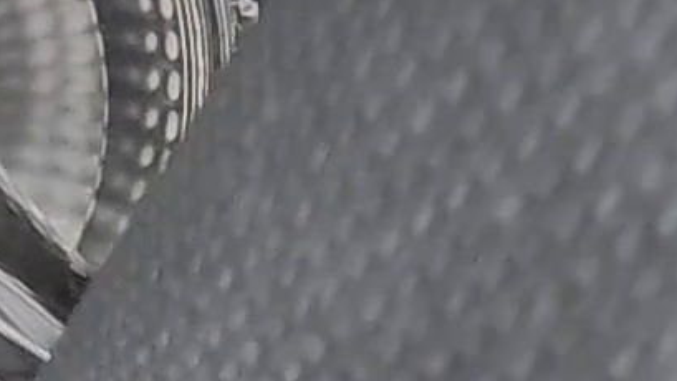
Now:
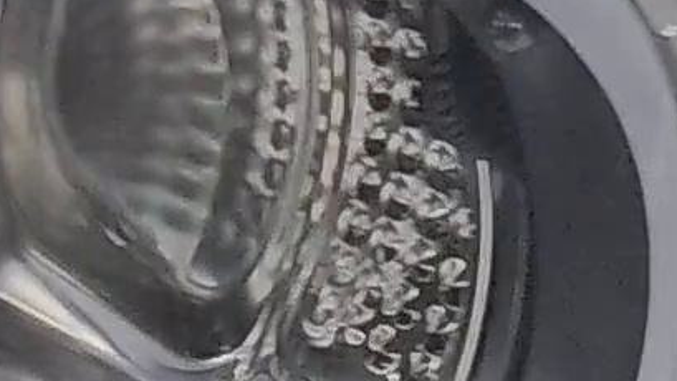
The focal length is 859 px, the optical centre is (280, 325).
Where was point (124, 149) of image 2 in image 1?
[3, 117]
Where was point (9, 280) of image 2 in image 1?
out of view
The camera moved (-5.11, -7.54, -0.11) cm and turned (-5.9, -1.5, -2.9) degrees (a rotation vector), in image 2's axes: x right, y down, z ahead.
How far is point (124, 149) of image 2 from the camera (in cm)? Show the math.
Same point in image 1: (3, 117)
Lens distortion: too large to triangulate
Depth ≈ 44.0 cm
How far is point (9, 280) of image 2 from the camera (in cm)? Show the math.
Same point in image 1: out of view, so can't triangulate
Depth ≈ 41.2 cm
